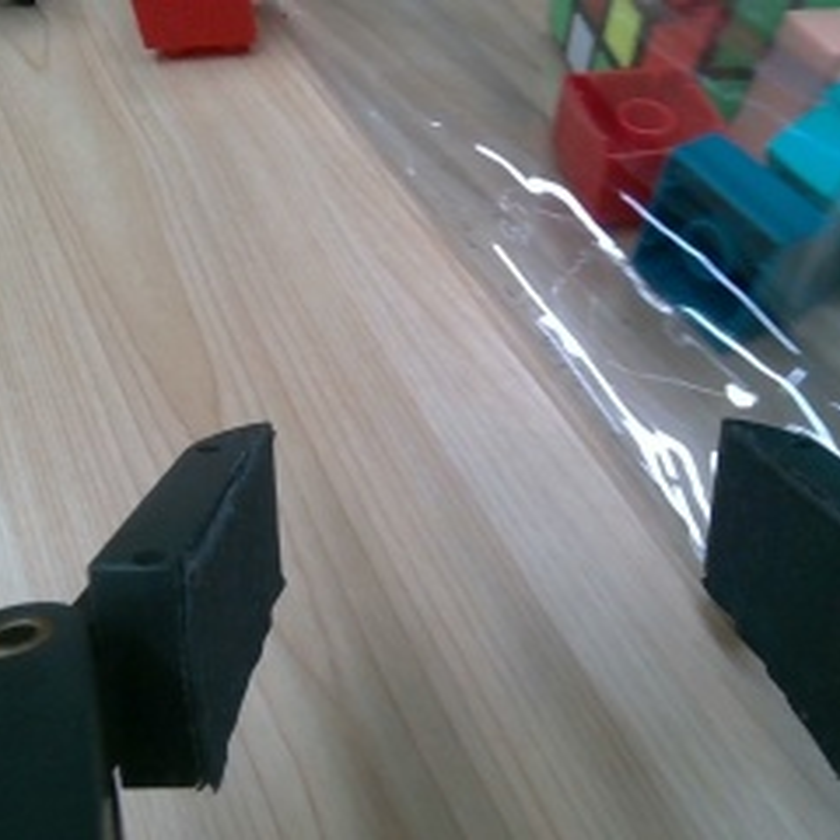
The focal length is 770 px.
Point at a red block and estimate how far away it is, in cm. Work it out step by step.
Pixel: (635, 113)
Edge pixels: (572, 183), (672, 71)
Apparent size = √((672 − 572)² + (183 − 71)²) = 150 px
Real size ≈ 3.5 cm
Distance from the camera = focal length × real size ÷ apparent size = 770 × 3.5 ÷ 150 = 18.0 cm
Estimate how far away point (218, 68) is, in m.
0.22
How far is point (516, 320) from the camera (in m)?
0.17
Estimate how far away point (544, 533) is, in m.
0.14
